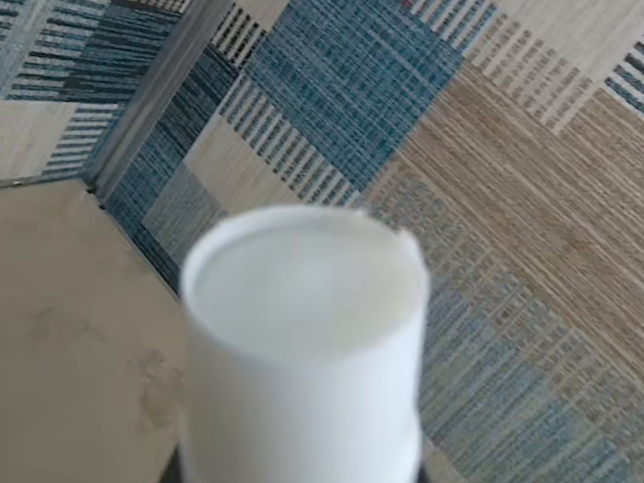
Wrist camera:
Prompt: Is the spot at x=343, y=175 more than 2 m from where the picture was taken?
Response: no

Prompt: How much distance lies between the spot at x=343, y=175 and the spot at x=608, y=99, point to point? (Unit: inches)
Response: approximately 11.8 in

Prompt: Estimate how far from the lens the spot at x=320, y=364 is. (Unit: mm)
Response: approximately 55 mm

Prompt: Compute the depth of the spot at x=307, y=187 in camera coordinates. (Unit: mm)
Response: approximately 767 mm

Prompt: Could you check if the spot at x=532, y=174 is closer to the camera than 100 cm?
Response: yes

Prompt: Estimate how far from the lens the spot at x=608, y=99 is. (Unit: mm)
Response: approximately 615 mm

